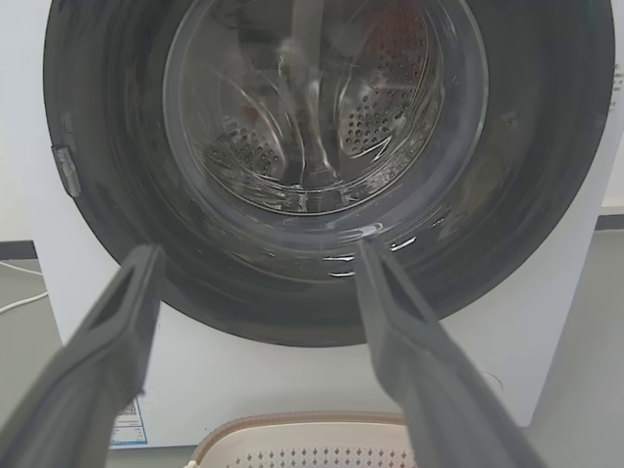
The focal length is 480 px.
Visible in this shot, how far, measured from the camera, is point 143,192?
17.65 inches

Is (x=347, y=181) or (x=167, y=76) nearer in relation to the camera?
(x=167, y=76)

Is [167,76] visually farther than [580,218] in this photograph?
No

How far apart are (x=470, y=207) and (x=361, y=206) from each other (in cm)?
11.7

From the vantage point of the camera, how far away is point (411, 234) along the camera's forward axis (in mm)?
514

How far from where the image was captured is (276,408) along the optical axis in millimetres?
629

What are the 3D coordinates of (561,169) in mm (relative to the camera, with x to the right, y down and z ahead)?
(230, -60, 456)

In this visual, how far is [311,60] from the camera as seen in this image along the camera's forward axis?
464 mm

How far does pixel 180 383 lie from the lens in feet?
1.95

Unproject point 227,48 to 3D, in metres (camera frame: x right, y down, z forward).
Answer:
(-0.081, -0.175, 0.443)

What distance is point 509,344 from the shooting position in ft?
2.02

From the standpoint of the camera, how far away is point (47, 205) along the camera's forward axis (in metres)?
0.46

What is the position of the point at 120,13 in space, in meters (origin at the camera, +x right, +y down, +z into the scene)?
(-0.155, -0.178, 0.371)

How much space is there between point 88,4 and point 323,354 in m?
0.44

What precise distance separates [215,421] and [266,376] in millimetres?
104

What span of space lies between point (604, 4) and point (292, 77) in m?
0.27

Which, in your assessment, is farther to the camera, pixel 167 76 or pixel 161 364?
pixel 161 364

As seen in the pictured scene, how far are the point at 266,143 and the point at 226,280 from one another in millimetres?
150

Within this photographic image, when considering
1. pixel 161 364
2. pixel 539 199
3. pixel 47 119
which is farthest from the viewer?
pixel 161 364

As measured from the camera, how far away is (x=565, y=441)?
0.72 m

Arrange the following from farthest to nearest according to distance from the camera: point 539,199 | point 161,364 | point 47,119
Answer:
1. point 161,364
2. point 539,199
3. point 47,119

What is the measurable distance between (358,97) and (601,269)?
2.931 ft

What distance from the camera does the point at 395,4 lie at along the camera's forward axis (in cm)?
43.2
